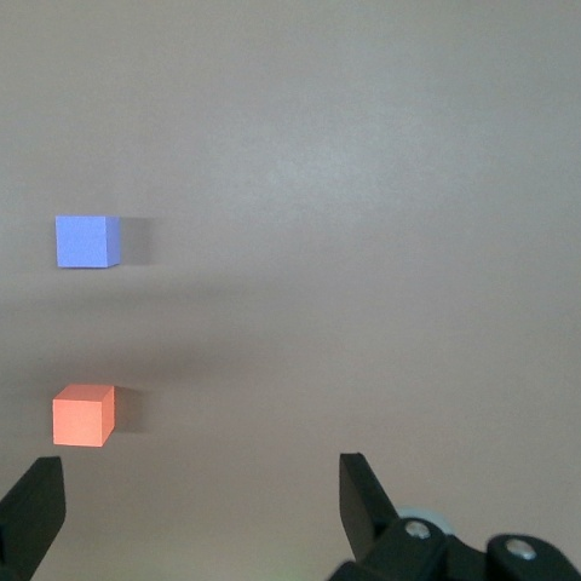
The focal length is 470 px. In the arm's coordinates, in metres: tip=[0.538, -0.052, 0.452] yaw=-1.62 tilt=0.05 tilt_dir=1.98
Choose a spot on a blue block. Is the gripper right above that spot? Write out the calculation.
Blue block: at (86, 239)
Spot straight below the gripper: (237, 289)
Gap right in the picture ≈ -0.174 m
Gap up in the picture ≈ 0.070 m
Picture right, in the arm's axes = (cos(yaw), sin(yaw)) = (cos(-1.62), sin(-1.62)) = (-0.049, -0.999)
Picture up, in the arm's axes = (-sin(yaw), cos(yaw)) = (0.999, -0.049)
Move = gap right * picture right + gap up * picture up = -0.174 * (-0.049, -0.999) + 0.070 * (0.999, -0.049) = (0.078, 0.170) m
Target = tip + move = (0.538, -0.052) + (0.078, 0.170) = (0.616, 0.118) m
Distance to move = sqrt(0.078^2 + 0.170^2) = 0.187 m
Lined up (within 0.02 m)? 0.187 >= 0.02, so no
